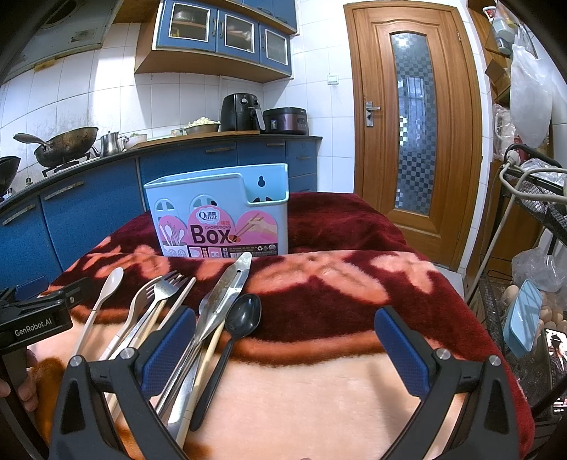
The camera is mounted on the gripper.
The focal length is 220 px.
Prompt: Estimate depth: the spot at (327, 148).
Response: 1439 mm from the camera.

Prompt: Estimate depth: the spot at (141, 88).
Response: 786 mm from the camera.

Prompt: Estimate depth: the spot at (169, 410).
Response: 91 mm from the camera.

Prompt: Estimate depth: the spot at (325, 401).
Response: 103 mm from the camera.

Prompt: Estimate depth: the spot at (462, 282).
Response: 1056 mm from the camera.

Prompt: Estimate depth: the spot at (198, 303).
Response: 186 mm from the camera.

